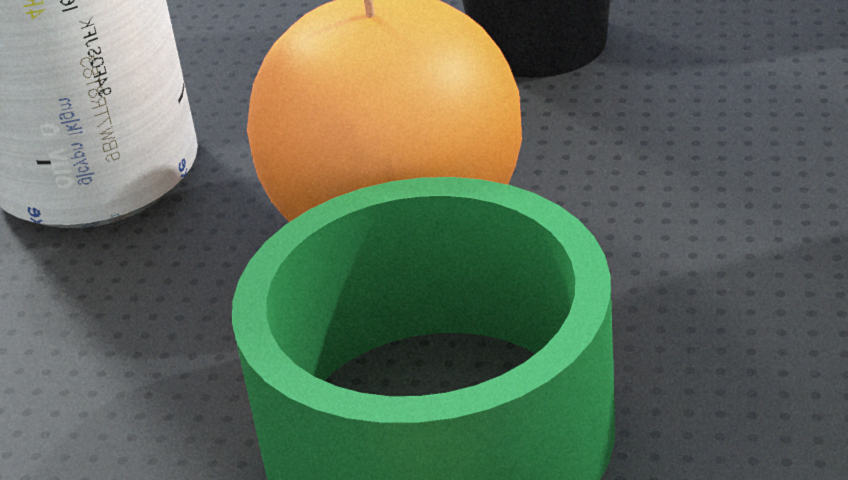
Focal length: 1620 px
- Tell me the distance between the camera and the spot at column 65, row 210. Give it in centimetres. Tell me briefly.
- Roughly 50.1 cm from the viewpoint.
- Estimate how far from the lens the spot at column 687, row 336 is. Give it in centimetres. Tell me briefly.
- It's about 44.5 cm away.
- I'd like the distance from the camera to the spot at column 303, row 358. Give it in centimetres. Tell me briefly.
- I'd say 43.2 cm.
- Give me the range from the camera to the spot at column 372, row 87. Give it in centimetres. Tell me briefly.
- It's roughly 43.7 cm from the lens.
